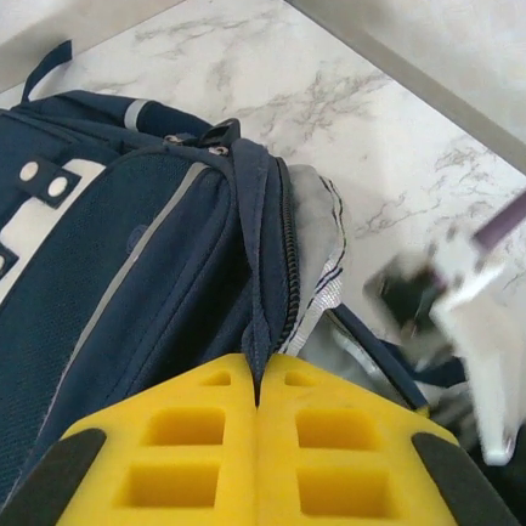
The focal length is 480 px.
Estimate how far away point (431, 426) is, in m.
0.066
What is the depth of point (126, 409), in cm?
6.9
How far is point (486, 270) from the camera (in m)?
0.166
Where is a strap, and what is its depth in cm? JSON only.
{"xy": [58, 55], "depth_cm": 48.0}
